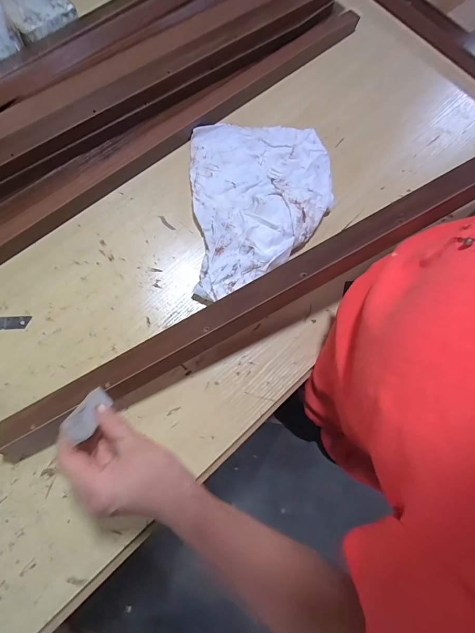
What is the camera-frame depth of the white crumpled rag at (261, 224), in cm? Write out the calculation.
Edges: (216, 123), (216, 301)
Actual size across the line of sight ≈ 26.7 cm
Size in the image = 301 − 123 = 178 px
Focal length ≈ 320 px
Depth = focal length × actual size ÷ size in the image = 320 × 26.7 ÷ 178 = 48.0 cm
